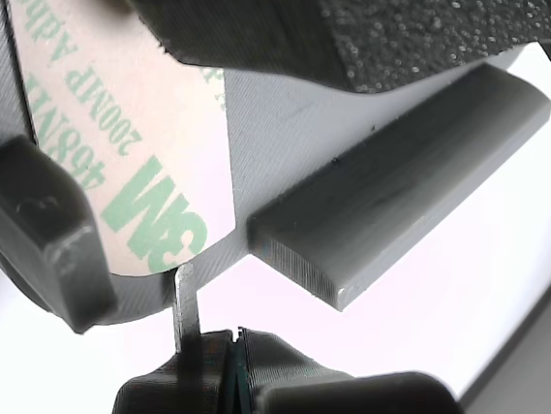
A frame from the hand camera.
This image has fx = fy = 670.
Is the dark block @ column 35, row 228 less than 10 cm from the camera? yes
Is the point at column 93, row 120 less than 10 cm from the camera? yes
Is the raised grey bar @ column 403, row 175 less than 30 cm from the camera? yes
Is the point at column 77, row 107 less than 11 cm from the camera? yes
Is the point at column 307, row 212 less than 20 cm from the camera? yes
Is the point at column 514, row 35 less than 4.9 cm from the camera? no
